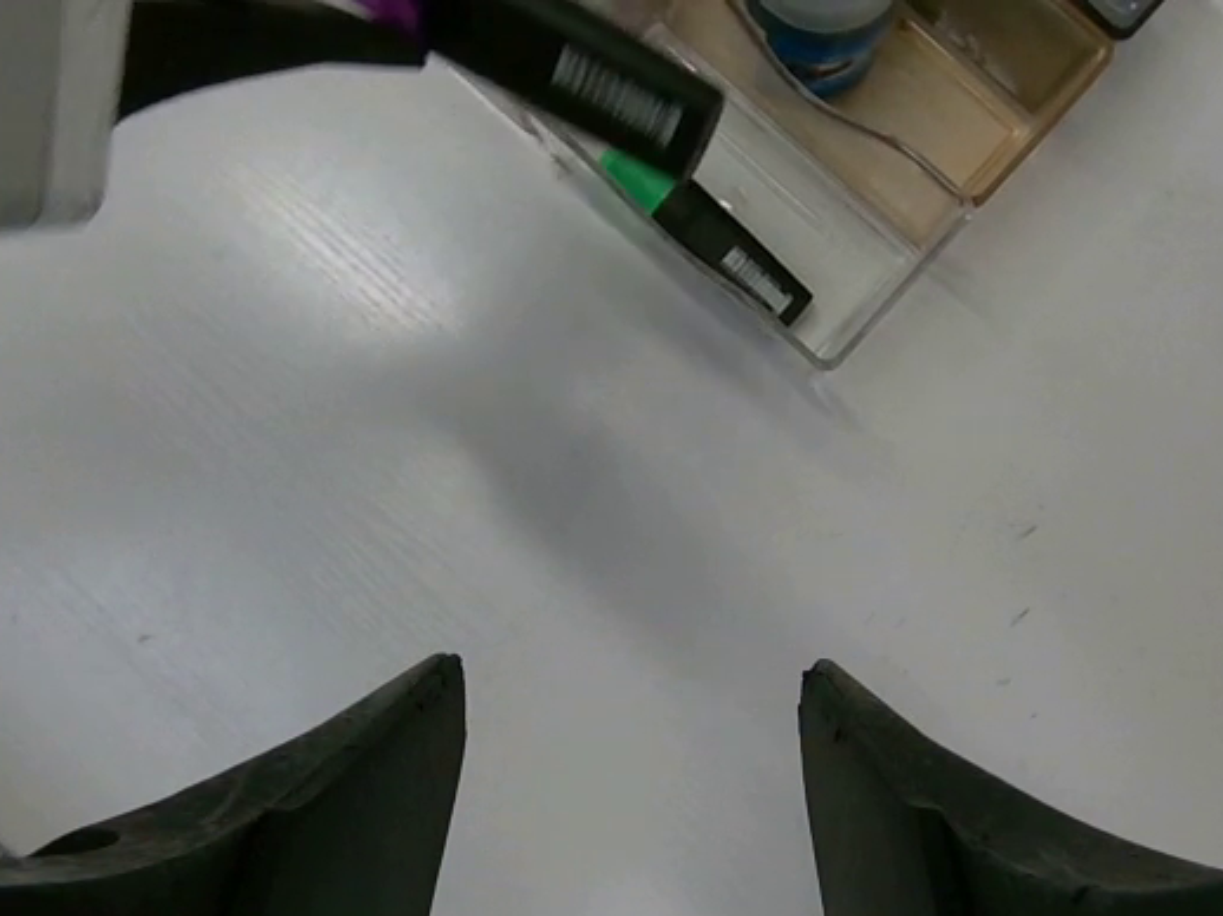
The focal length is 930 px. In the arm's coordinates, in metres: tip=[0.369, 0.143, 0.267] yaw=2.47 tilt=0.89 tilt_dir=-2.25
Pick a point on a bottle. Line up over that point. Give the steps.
Bottle: at (825, 41)
Where the gripper would land: (652, 618)
Offset right in the picture: about 0.067 m
Offset up in the picture: about 0.221 m
Picture right, in the arm's axes = (cos(yaw), sin(yaw)) = (cos(2.47), sin(2.47)) = (-0.783, 0.622)
Picture up, in the arm's axes = (-sin(yaw), cos(yaw)) = (-0.622, -0.783)
Move = offset right * picture right + offset up * picture up = 0.067 * (-0.783, 0.622) + 0.221 * (-0.622, -0.783) = (-0.190, -0.131) m
Target = tip + move = (0.369, 0.143) + (-0.190, -0.131) = (0.179, 0.012) m
Distance to move = sqrt((-0.190)^2 + (-0.131)^2) = 0.231 m
Lined up already (within 0.02 m)? 0.231 >= 0.02, so no
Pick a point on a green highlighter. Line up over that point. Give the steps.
Green highlighter: at (678, 206)
Where the gripper would land: (652, 618)
Offset right in the picture: about 0.011 m
Offset up in the picture: about 0.169 m
Picture right, in the arm's axes = (cos(yaw), sin(yaw)) = (cos(2.47), sin(2.47)) = (-0.783, 0.622)
Picture up, in the arm's axes = (-sin(yaw), cos(yaw)) = (-0.622, -0.783)
Move = offset right * picture right + offset up * picture up = 0.011 * (-0.783, 0.622) + 0.169 * (-0.622, -0.783) = (-0.114, -0.125) m
Target = tip + move = (0.369, 0.143) + (-0.114, -0.125) = (0.255, 0.018) m
Distance to move = sqrt((-0.114)^2 + (-0.125)^2) = 0.169 m
Lined up already (within 0.02 m)? 0.169 >= 0.02, so no
